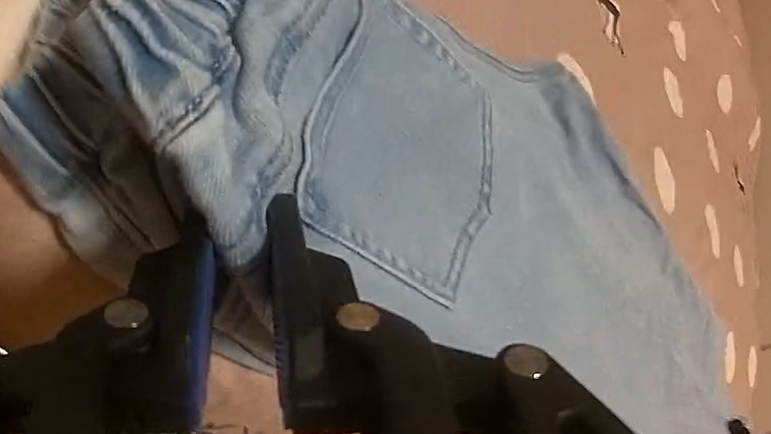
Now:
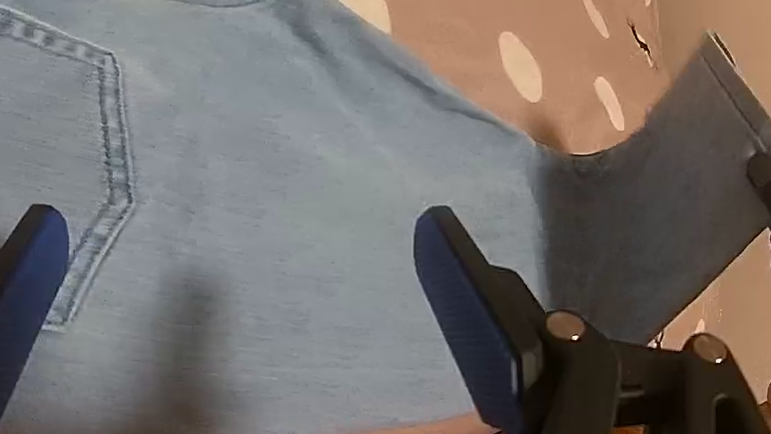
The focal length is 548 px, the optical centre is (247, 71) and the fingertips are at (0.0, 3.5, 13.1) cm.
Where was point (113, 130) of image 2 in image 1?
[488, 151]
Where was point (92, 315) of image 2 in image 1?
[461, 297]
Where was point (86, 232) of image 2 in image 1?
[464, 229]
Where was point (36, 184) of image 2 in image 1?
[444, 179]
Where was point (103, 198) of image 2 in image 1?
[475, 204]
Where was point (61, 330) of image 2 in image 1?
[449, 305]
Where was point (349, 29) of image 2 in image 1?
[589, 119]
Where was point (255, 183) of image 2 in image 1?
[540, 220]
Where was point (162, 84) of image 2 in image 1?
[508, 126]
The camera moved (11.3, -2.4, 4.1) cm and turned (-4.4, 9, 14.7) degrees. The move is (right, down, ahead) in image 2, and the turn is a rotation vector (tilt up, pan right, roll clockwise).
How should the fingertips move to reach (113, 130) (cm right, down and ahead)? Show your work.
Match in image 1: (488, 151)
Lens distortion: too large to triangulate
Depth by eye ≈ 18.9 cm
Right of the camera = (x − centre x) × depth / focal length = (113 − 247) × 18.9 / 548 = -4.6 cm
Down from the camera = (y − centre y) × depth / focal length = (130 − 71) × 18.9 / 548 = 2.0 cm
Offset = (right, down, depth) − fingertips = (-4.6, 2.0, 18.9) − (0.0, 3.5, 13.1) = (-4.6, -1.5, 5.8) cm
If I closed now, would that point be between the fingertips? no
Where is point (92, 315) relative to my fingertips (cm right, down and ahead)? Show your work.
Match in image 1: (461, 297)
Lens distortion: too large to triangulate
Depth by eye ≈ 15.8 cm
Right of the camera ≈ -5.0 cm
Down from the camera ≈ 7.8 cm
Offset = (right, down, depth) − fingertips = (-5.0, 7.8, 15.8) − (0.0, 3.5, 13.1) = (-5.0, 4.3, 2.7) cm
If I closed now, would that point be between the fingertips? no
